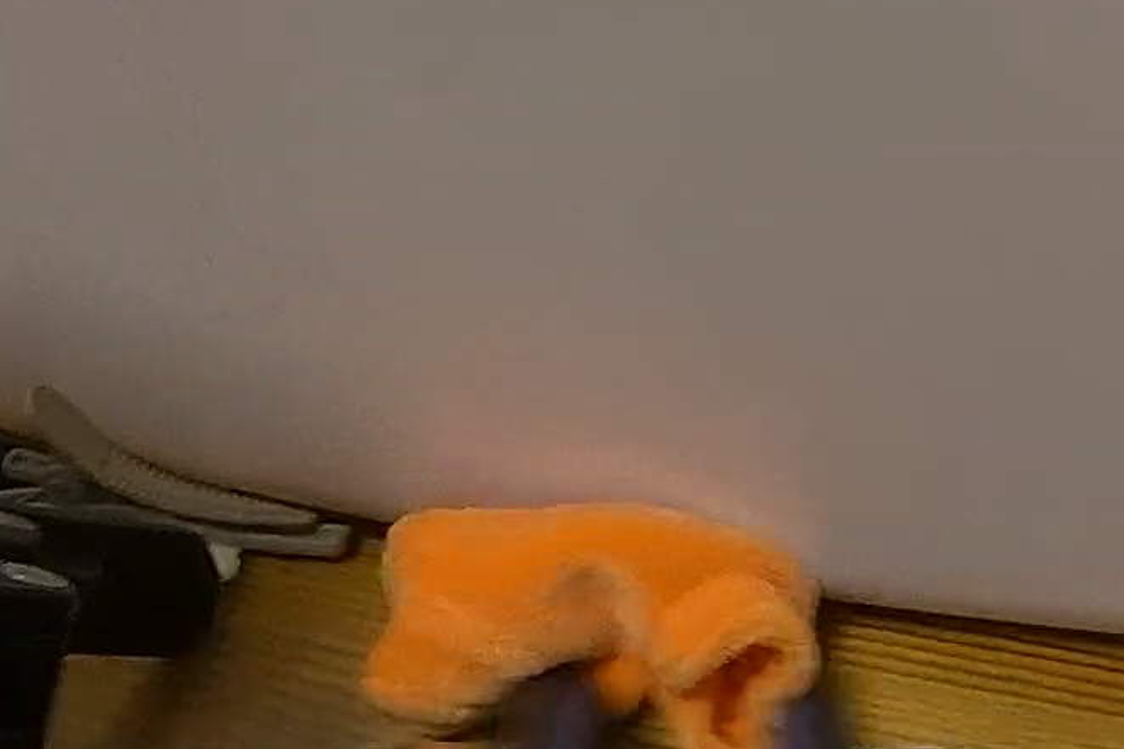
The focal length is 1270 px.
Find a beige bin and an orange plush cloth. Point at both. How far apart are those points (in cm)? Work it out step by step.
Beige bin: pixel (951, 121), depth ≈ 11.7 cm
Orange plush cloth: pixel (696, 619), depth ≈ 14.3 cm
Gap across the image ≈ 5.7 cm
Depth gap = 14.3 − 11.7 = 2.6 cm
Straight-line distance = √(gap across the image² + depth gap²) = √(5.7² + 2.6²) = 6.3 cm
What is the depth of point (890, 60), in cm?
11.4
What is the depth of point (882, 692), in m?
0.175
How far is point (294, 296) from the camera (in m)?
0.147
